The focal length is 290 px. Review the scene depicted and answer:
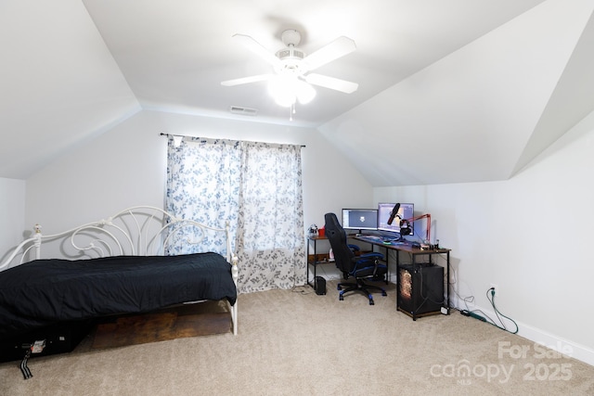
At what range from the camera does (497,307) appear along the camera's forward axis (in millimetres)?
2949

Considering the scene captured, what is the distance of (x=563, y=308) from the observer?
7.93 feet

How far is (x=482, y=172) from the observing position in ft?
9.88

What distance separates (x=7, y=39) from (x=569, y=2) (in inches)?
117

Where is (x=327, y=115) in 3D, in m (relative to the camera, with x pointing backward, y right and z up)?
(-3.83, 0.40, 1.10)

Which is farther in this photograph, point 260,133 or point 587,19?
point 260,133

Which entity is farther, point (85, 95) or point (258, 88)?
point (258, 88)

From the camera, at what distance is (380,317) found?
3.15 metres

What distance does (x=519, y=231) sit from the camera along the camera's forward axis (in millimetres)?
2758

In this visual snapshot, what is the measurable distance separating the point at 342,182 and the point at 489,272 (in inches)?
92.1

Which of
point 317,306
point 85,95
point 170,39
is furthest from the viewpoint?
point 317,306

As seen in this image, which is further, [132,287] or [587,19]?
[132,287]

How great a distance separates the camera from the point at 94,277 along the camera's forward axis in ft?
7.93

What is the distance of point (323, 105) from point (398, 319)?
2549 mm

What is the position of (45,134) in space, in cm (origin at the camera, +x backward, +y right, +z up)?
(-255, -222, 57)

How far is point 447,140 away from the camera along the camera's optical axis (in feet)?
9.68

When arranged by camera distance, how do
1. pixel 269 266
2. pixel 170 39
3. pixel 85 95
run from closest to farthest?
pixel 170 39 < pixel 85 95 < pixel 269 266

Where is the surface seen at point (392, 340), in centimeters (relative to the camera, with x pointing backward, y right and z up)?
(-264, 87, -131)

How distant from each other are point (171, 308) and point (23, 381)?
135cm

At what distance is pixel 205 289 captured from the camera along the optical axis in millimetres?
2631

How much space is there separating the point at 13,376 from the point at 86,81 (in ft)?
7.49

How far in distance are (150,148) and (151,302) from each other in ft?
6.66

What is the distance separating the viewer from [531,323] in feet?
8.72
